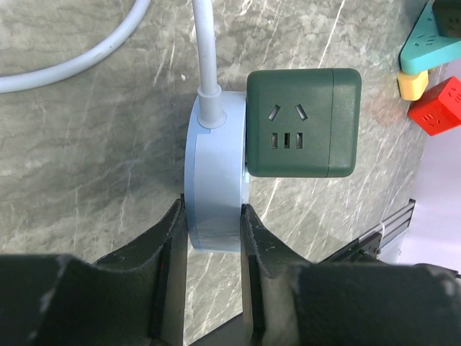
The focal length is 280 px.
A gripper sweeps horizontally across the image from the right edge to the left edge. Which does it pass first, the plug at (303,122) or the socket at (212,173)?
the plug
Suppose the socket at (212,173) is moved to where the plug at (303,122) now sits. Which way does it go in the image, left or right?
right
